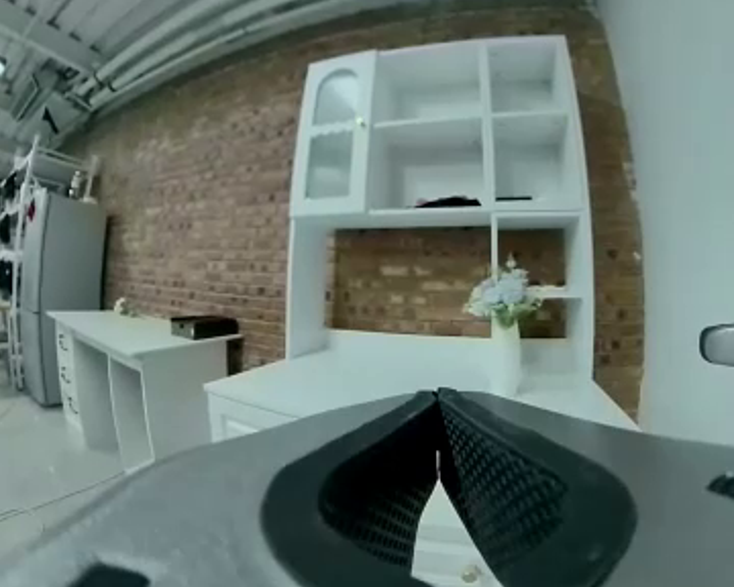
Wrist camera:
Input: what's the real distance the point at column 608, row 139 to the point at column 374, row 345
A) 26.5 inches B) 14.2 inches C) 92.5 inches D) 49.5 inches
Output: D)
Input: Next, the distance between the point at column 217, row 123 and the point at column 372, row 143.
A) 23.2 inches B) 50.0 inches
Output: B)
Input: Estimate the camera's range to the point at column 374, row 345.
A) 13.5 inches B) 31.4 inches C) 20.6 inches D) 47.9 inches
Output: D)
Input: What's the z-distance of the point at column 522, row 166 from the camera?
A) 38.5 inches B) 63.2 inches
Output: A)
